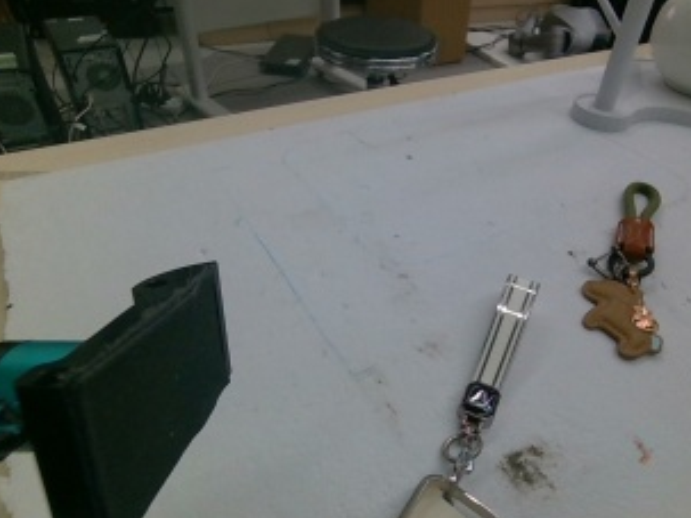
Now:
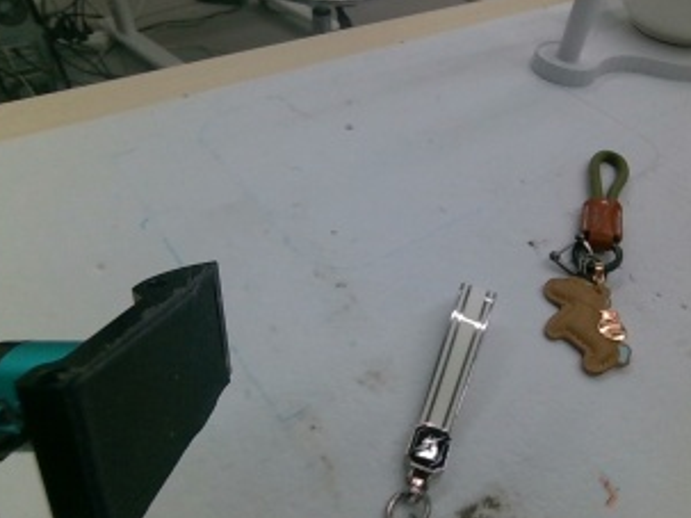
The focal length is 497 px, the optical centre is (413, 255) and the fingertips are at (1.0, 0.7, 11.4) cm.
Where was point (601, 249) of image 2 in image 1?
[635, 260]
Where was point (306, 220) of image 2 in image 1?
[373, 225]
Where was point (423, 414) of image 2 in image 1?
[474, 376]
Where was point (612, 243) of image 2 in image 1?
[644, 254]
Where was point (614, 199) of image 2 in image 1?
[647, 220]
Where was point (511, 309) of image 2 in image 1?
[552, 303]
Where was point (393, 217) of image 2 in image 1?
[448, 227]
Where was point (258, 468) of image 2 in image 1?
[333, 409]
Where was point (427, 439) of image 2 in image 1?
[479, 393]
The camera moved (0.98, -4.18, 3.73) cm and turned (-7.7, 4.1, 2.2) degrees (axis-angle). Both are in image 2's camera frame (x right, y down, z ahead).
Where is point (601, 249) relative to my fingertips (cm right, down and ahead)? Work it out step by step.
Match in image 1: (635, 260)
Lens distortion: small
With the camera's turn undone = (635, 260) rotated by (7.7, -4.1, -2.2) degrees = (594, 186)
Disparity in y = 186 - 249 = -63 px
Pixels from centre = 186 - 255 = -69 px
Depth = (focal length · move down - pixels from centre · move ahead) / disparity = (497 · (-4.18) - (-69) · 3.73) / (-63) = (-2077.46 - (-257.37)) / (-63) = -1820.09 / (-63) = 28.9 cm
Right of the camera = (x - centre x) · depth / focal length = (601 - 413) · 28.9 / 497 = 10.9 cm
Down from the camera = (y - centre y) · depth / focal length = (249 - 255) · 28.9 / 497 = -0.3 cm
From the fingertips = (right, down, depth) - fingertips = (10.9, -0.3, 28.9) - (1.0, 0.7, 11.4) = (9.9, -1.0, 17.5) cm
If I closed now, would that point be between the fingertips? no
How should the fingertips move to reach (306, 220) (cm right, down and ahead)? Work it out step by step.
Match in image 1: (373, 225)
Lens distortion: small
With the camera's turn undone = (373, 225) rotated by (7.7, -4.1, -2.2) degrees = (333, 159)
Disparity in y = 159 - 220 = -61 px
Pixels from centre = 159 - 255 = -96 px
Depth = (focal length · move down - pixels from centre · move ahead) / disparity = (497 · (-4.18) - (-96) · 3.73) / (-61) = (-2077.46 - (-358.08)) / (-61) = -1719.38 / (-61) = 28.2 cm
Right of the camera = (x - centre x) · depth / focal length = (306 - 413) · 28.2 / 497 = -6.1 cm
Down from the camera = (y - centre y) · depth / focal length = (220 - 255) · 28.2 / 497 = -2.0 cm
From the fingertips = (right, down, depth) - fingertips = (-6.1, -2.0, 28.2) - (1.0, 0.7, 11.4) = (-7.1, -2.7, 16.8) cm
If I closed now, would that point be between the fingertips? no
